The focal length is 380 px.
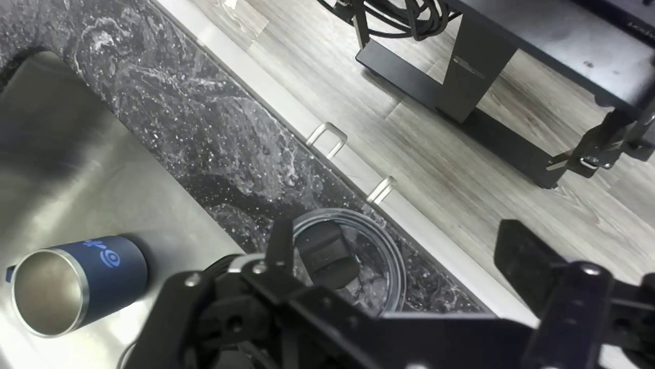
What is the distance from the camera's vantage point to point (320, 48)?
1.09 m

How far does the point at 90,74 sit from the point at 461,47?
46.7 centimetres

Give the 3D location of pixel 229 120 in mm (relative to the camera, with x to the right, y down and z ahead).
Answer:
(-76, -51, 291)

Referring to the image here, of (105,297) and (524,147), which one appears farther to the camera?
(524,147)

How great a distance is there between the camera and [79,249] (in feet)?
1.30

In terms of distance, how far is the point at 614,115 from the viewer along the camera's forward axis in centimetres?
29.9

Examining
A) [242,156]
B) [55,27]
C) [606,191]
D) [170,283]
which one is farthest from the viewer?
[606,191]

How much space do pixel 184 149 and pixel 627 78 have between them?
32.9 cm

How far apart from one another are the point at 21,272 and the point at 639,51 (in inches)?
23.09

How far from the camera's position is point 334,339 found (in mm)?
80

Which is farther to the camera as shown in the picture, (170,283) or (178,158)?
(178,158)

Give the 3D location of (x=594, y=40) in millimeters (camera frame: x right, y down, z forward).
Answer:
(192, -105, 270)

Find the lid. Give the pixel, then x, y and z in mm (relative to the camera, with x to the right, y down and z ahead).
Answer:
(328, 253), at (1, 46, 257)

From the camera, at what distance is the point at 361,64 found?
1.06 metres

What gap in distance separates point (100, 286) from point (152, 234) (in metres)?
0.09

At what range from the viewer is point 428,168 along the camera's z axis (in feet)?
3.27

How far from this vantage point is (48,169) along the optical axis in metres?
0.48

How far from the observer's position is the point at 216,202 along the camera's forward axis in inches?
11.45
